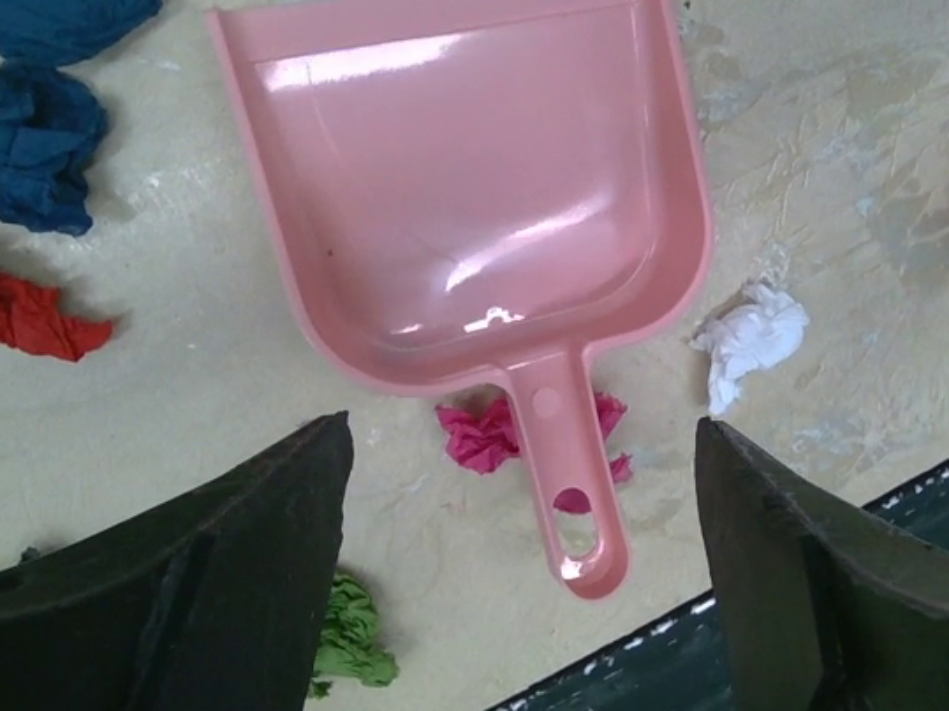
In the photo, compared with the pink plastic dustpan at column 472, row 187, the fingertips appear lower.
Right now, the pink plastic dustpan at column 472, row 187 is 134 millimeters from the gripper tips.
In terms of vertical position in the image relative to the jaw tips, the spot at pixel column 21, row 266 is further up.
